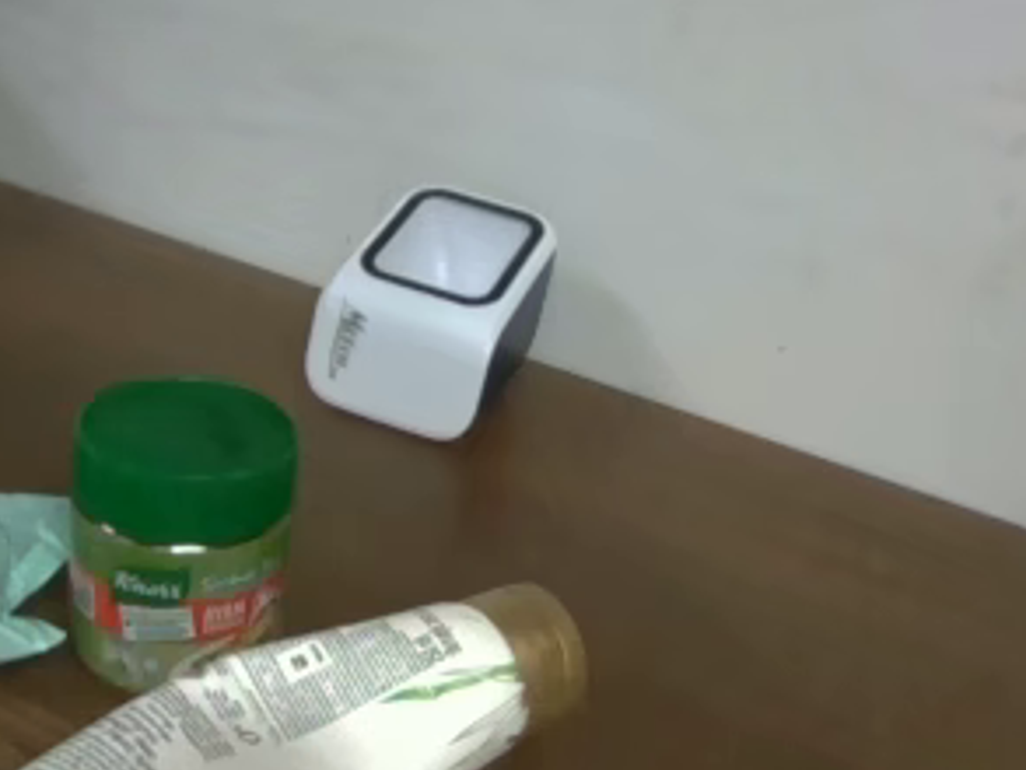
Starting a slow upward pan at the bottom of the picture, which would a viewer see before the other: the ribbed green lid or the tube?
the tube
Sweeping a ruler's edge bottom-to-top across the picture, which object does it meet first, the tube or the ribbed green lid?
the tube
